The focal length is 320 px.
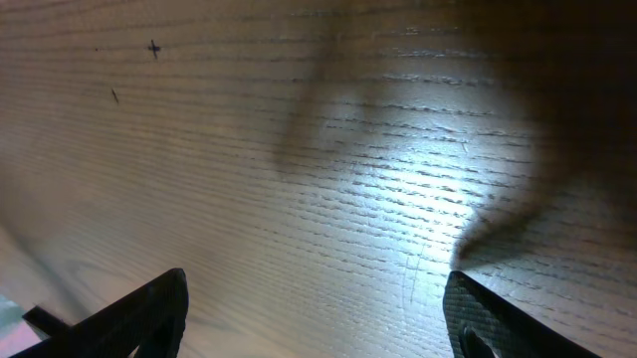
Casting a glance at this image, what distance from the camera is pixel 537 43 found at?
0.063 metres

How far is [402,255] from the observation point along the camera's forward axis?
0.347 ft

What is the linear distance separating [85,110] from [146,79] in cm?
5.5

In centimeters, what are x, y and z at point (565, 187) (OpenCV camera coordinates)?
(5.7, 0.2, 7.3)

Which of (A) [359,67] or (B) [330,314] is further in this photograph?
(B) [330,314]

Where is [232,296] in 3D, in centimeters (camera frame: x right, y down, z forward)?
(-4.5, 6.5, 17.6)

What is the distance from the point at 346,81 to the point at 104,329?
0.252 feet

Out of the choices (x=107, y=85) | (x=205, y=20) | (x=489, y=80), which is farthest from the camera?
(x=107, y=85)

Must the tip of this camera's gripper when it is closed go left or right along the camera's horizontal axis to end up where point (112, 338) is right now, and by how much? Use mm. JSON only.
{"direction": "left", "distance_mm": 39}

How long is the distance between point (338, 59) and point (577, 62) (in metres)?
0.050

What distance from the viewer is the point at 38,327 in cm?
46.8

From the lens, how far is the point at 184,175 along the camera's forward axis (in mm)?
139

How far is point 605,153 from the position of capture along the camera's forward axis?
0.067 m

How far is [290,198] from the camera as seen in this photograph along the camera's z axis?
116mm

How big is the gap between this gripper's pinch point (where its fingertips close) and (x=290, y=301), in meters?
0.063

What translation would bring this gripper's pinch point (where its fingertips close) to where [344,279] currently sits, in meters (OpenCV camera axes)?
(0.012, 0.005, 0.031)

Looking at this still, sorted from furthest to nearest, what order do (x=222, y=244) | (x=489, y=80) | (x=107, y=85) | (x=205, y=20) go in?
(x=222, y=244) > (x=107, y=85) > (x=205, y=20) > (x=489, y=80)

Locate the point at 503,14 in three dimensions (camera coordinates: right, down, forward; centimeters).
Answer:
(3.7, -3.2, 6.3)

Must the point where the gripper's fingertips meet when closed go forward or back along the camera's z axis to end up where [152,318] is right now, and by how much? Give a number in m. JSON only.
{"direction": "back", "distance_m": 0.018}

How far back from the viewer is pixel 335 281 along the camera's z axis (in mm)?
129

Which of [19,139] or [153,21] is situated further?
[19,139]

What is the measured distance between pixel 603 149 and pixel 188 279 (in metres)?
0.196

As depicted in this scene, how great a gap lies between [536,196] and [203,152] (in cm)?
11.0

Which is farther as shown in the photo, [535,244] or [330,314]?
[330,314]

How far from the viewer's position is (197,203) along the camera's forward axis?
14.6cm

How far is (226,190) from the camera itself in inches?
5.17
